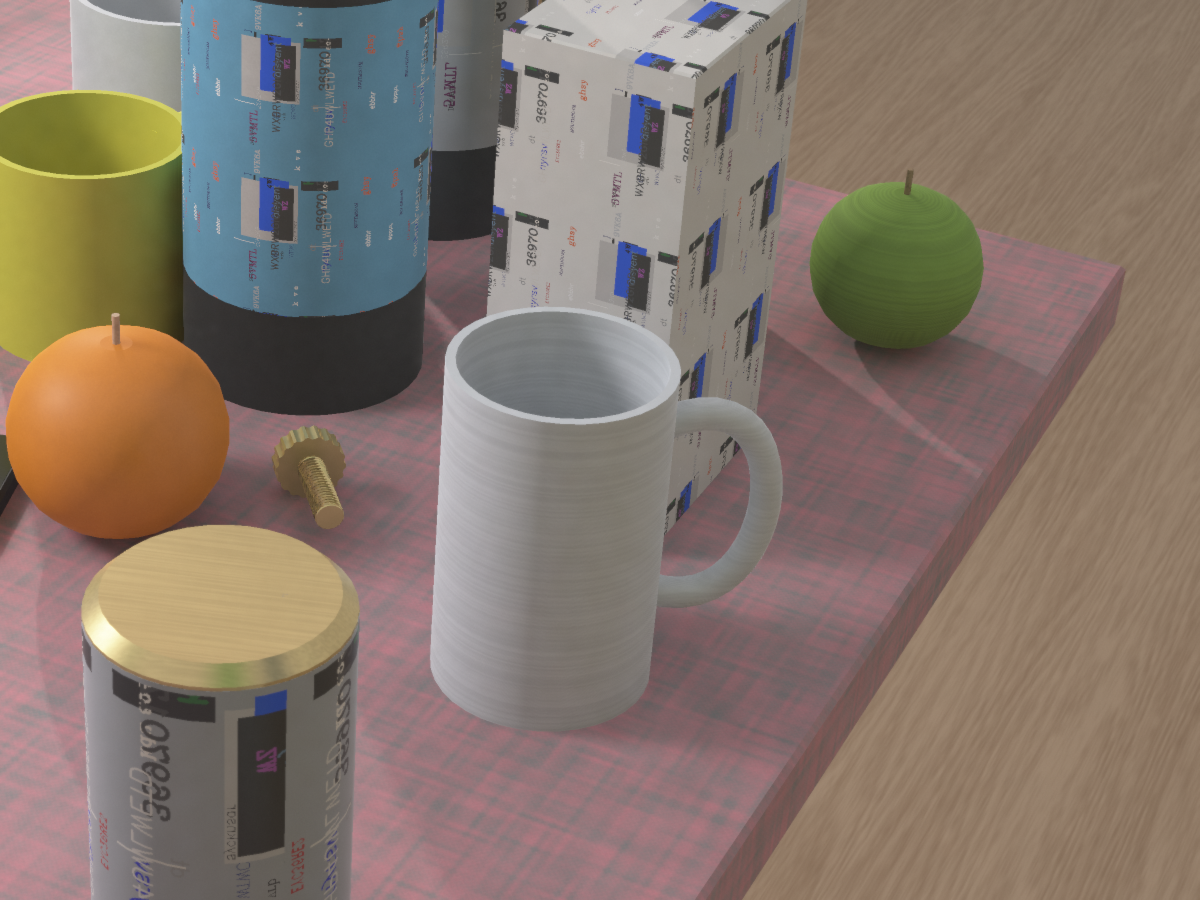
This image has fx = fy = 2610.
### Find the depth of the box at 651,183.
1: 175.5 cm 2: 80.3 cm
2: 80.3 cm

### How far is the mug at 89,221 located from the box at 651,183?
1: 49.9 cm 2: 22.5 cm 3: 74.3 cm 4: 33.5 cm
2: 22.5 cm

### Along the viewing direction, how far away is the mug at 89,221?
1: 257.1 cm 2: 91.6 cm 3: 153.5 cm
2: 91.6 cm

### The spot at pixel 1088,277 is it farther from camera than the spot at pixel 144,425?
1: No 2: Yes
2: Yes

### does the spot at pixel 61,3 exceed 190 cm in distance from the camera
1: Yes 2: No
2: No

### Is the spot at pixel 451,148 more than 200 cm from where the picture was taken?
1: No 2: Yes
1: No

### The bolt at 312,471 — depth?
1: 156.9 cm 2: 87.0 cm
2: 87.0 cm

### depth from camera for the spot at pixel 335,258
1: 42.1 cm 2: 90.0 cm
2: 90.0 cm

